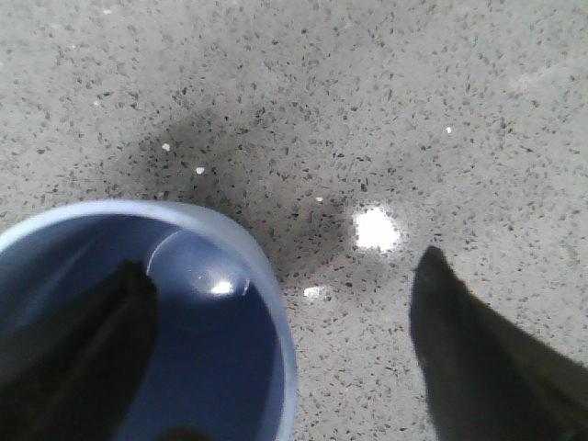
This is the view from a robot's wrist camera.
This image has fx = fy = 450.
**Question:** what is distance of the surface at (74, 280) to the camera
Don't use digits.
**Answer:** Fourteen centimetres.

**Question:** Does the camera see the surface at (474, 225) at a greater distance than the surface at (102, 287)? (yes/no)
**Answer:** Yes.

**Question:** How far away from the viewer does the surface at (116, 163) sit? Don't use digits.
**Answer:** Twenty centimetres.

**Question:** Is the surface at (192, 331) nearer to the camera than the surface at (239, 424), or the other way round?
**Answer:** The surface at (239, 424).

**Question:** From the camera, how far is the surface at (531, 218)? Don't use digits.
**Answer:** Twenty centimetres.

